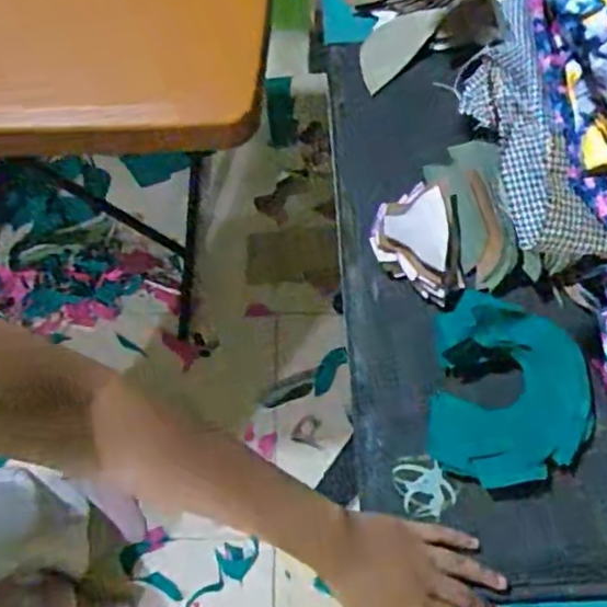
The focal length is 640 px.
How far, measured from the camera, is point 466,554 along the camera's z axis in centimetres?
50.1

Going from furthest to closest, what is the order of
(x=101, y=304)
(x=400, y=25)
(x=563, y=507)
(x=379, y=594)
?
(x=101, y=304)
(x=400, y=25)
(x=563, y=507)
(x=379, y=594)

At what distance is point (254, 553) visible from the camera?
1108 mm

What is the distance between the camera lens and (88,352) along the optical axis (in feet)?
3.961

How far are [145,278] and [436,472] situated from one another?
33.93 inches

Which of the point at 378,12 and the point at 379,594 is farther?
the point at 378,12

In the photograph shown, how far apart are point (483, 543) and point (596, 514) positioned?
0.320ft

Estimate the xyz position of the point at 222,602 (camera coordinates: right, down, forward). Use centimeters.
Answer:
(-13.6, 50.3, 108.5)

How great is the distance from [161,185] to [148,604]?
0.798 metres

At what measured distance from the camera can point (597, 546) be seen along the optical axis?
20.31 inches

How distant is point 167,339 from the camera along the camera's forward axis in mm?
1233

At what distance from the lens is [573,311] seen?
0.588m

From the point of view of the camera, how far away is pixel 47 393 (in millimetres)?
1173

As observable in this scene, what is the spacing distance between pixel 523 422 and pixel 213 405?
29.21 inches

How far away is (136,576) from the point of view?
1.084 metres

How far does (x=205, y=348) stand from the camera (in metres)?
1.237

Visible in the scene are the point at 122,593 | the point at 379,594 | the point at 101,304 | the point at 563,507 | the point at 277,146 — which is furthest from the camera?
the point at 277,146

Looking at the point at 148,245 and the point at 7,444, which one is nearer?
the point at 7,444

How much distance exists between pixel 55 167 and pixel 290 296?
54.8 cm

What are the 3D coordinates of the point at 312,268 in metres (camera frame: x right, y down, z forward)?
(0.019, -0.070, 1.302)

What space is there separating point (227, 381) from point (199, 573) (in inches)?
13.05

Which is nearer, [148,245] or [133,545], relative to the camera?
[133,545]

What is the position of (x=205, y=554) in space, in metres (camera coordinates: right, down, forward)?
(-0.167, 0.429, 1.098)
